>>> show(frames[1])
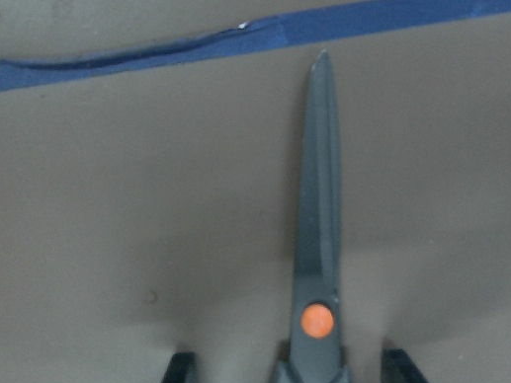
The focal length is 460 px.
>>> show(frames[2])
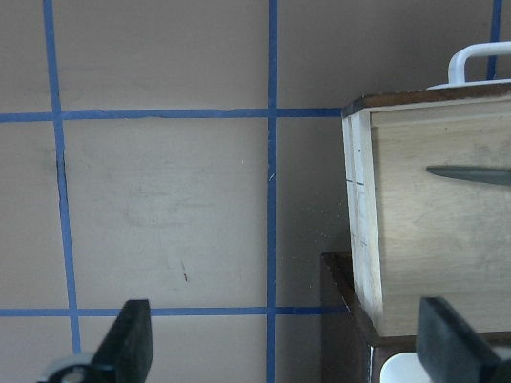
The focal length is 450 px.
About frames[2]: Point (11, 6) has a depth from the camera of 47.0 cm.
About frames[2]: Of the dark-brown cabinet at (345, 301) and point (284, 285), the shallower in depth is the dark-brown cabinet at (345, 301).
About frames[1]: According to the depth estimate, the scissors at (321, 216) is 14.1 cm from the camera.
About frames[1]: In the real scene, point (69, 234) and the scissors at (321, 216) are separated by 7.9 cm, point to point.
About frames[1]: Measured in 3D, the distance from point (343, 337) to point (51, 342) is 9.4 cm.
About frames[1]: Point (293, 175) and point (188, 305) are 5.3 cm apart.
